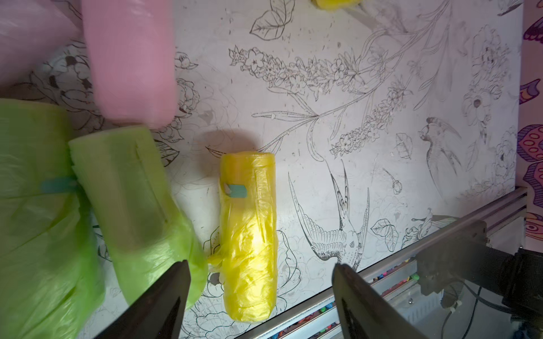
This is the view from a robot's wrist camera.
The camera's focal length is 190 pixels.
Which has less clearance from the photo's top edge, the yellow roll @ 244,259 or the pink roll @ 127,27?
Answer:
the pink roll
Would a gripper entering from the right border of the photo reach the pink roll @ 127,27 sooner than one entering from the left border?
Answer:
no
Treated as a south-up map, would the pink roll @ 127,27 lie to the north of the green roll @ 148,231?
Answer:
no
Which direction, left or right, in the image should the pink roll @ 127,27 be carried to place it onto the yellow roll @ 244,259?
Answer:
right
